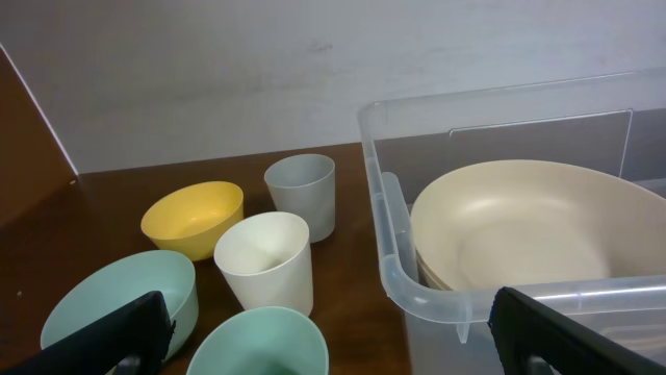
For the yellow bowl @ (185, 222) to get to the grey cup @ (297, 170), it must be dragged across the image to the right.
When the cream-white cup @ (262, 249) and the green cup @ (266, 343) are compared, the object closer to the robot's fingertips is the green cup.
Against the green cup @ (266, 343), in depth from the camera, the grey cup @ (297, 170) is farther.
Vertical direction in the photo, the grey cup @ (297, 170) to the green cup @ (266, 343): down.
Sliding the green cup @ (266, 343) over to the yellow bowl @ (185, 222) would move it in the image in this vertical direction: up.
